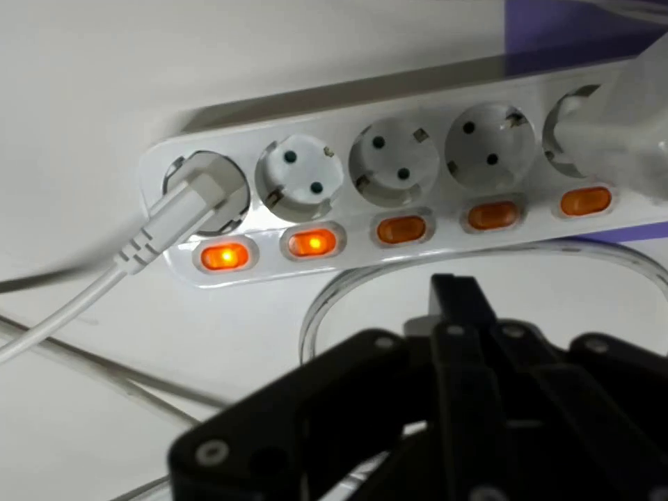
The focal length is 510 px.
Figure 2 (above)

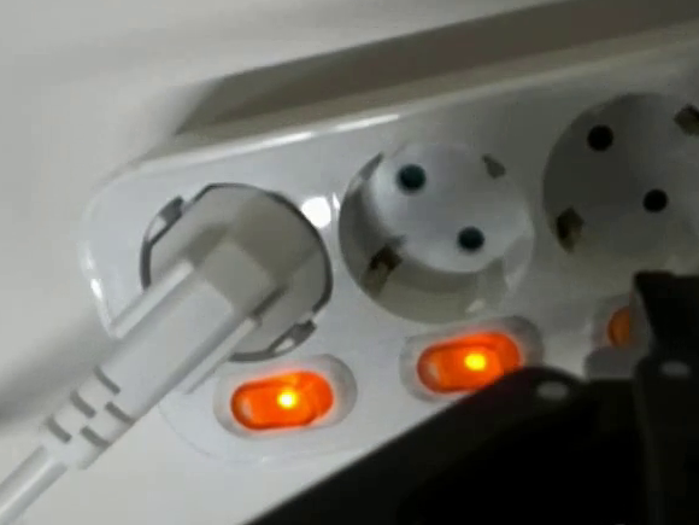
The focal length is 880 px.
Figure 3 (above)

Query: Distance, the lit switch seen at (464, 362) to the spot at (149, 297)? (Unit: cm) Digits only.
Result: 6.4
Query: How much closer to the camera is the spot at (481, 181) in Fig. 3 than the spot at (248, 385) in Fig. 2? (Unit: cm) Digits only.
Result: 12.0
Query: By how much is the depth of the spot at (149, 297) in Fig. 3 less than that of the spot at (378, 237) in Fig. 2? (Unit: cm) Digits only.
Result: 6.2
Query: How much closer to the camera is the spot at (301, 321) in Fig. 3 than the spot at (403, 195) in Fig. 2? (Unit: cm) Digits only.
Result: 4.0
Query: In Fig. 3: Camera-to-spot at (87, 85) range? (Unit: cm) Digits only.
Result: 21.9
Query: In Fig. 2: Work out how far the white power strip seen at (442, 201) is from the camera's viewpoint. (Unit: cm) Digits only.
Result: 22.7
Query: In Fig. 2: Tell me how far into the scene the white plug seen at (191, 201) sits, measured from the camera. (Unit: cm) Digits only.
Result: 21.2
